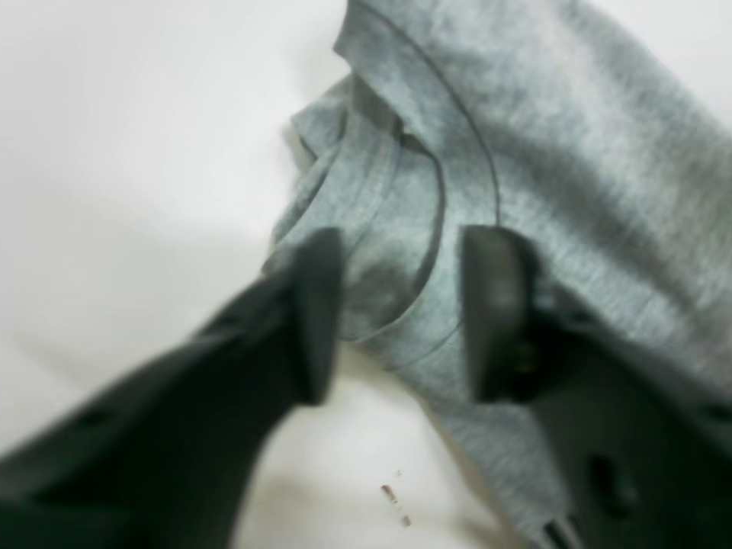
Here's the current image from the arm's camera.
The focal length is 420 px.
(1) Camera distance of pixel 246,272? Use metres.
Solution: 0.229 m
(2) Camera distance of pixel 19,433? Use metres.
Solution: 0.297 m
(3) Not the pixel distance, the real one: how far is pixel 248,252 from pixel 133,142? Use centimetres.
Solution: 10.3 cm
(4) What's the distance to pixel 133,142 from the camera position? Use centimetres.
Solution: 25.9 cm
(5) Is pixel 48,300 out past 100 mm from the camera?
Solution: Yes
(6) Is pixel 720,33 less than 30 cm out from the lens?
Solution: Yes
